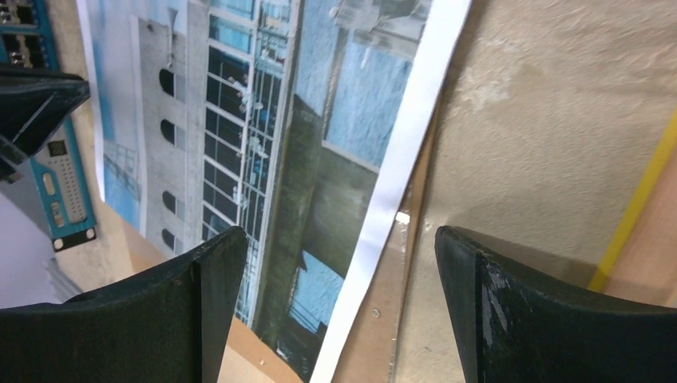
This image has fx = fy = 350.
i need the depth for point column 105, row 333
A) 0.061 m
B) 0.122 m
A
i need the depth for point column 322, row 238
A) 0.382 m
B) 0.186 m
B
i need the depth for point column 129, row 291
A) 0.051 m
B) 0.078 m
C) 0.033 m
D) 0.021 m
B
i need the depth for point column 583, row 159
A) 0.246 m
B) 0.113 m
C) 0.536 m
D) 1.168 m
B
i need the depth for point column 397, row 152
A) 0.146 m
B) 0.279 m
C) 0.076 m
A
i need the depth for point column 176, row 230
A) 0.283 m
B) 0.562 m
A
